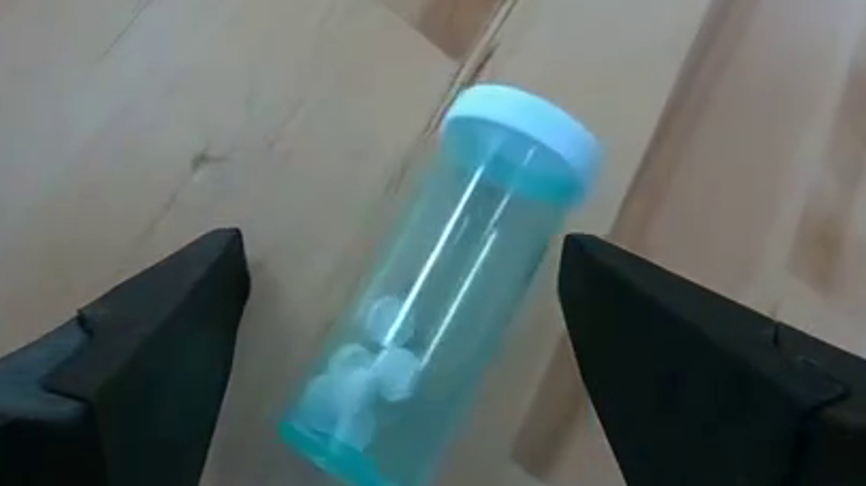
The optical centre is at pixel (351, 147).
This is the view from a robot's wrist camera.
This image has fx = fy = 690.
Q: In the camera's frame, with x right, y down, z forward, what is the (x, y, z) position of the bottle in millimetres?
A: (5, 39, 104)
